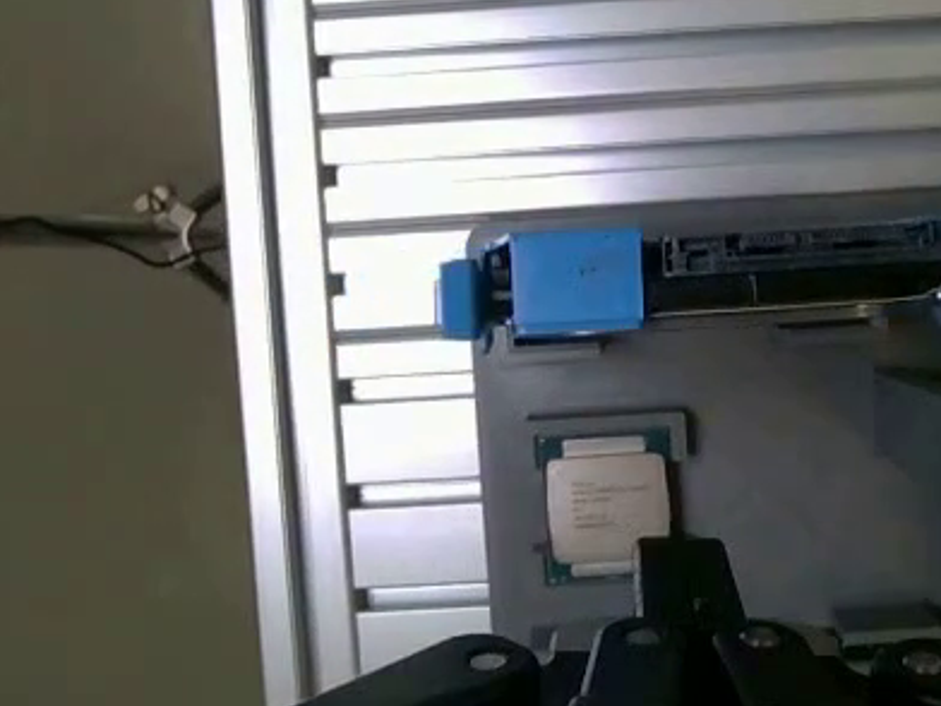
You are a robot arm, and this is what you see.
Operator: How far is the cpu from me, looking through this camera?
Robot: I'd say 13 inches.
Operator: If you stretched a string from the grey holder at (798,483) straight to the cpu at (606,507), how long would it be?
Robot: About 3 inches.
